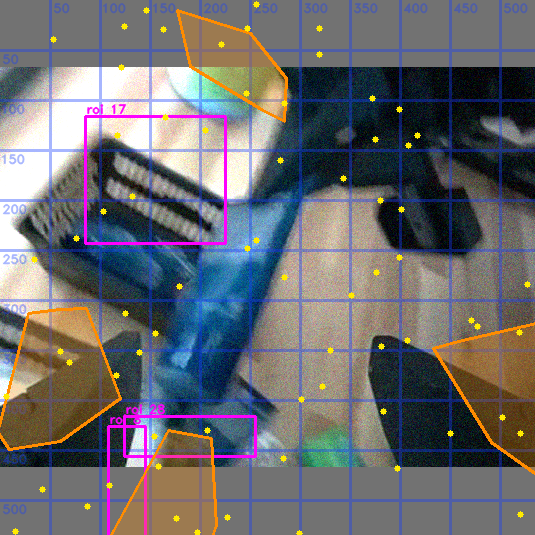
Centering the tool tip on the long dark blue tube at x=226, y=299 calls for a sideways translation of 6 millimetres to the left.
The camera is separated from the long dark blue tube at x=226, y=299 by 178 millimetres.
